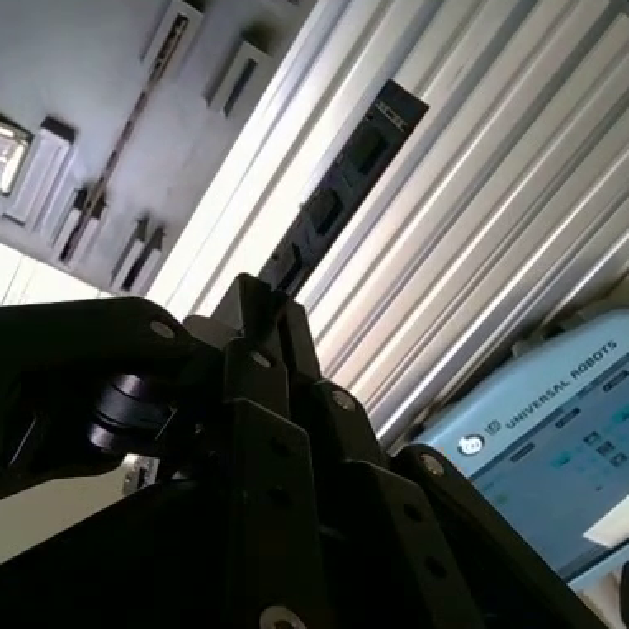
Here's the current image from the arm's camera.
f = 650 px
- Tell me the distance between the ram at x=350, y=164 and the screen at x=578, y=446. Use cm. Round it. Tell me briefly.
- I'd say 37cm.
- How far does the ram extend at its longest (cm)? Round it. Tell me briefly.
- Around 5cm, longest side.
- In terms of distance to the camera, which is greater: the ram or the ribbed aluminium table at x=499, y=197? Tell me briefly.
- Looks like the ribbed aluminium table.
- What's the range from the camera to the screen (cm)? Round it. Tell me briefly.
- 43cm, roughly.
